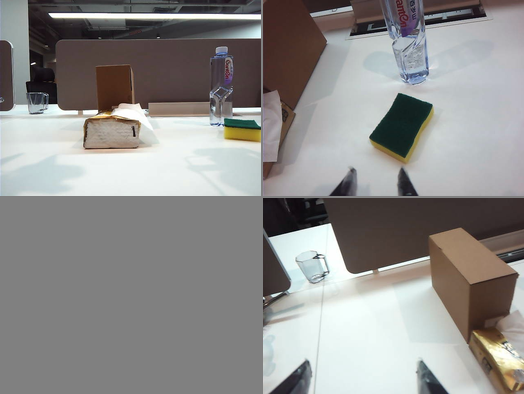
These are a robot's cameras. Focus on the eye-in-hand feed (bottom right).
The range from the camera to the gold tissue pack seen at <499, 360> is 0.366 m.
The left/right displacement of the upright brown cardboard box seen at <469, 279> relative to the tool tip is 0.165 m right.
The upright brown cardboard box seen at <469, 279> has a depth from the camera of 0.379 m.
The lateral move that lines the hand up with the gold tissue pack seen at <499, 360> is 0.214 m right.
